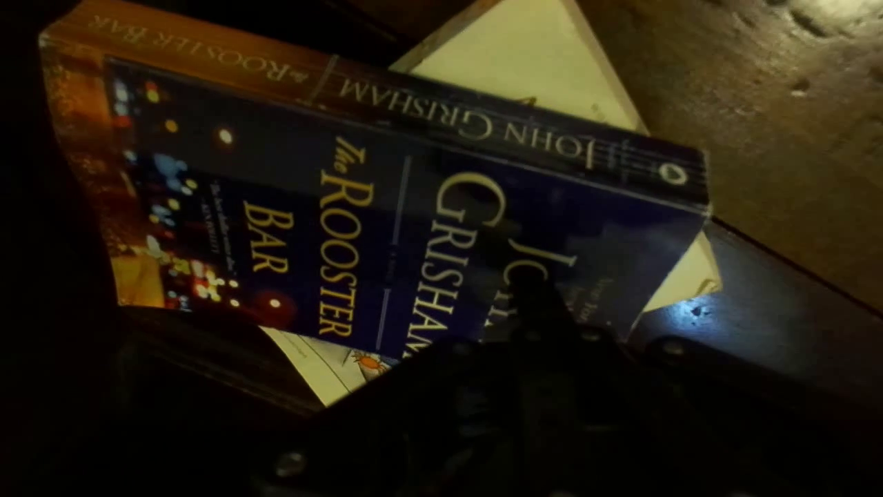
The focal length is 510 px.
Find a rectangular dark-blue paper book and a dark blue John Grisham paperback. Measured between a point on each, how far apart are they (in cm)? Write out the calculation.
Rectangular dark-blue paper book: at (329, 194), depth ≈ 15.8 cm
Dark blue John Grisham paperback: at (350, 232), depth ≈ 16.7 cm
Offset across the image ≈ 1.3 cm
Depth offset = 16.7 − 15.8 = 0.9 cm
Total distance = √(offset across the image² + depth offset²) = √(1.3² + 0.9²) = 1.6 cm
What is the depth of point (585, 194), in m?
0.145
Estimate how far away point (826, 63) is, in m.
0.157
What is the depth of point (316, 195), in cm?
15.8
